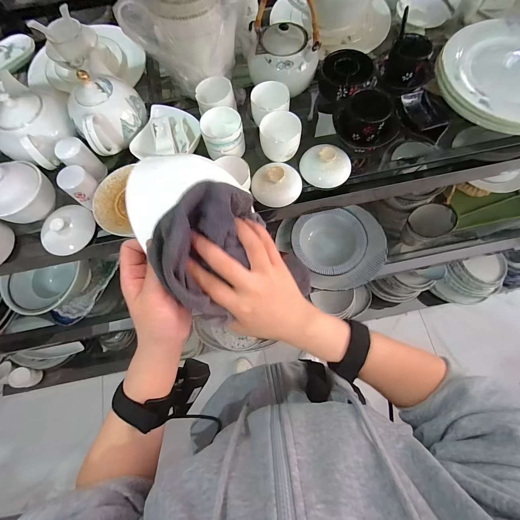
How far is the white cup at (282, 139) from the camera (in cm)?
48.0
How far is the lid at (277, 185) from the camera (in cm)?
48.7
